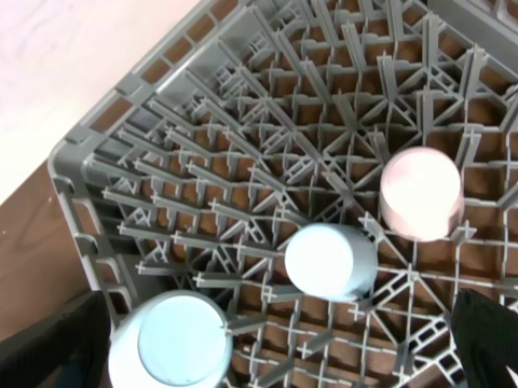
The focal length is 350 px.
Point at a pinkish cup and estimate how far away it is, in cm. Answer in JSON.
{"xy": [422, 198], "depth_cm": 26.1}
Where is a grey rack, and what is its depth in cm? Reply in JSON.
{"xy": [477, 79], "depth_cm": 33.0}
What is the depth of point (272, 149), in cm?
42.3
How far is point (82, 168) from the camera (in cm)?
47.8
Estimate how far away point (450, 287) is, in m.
0.326
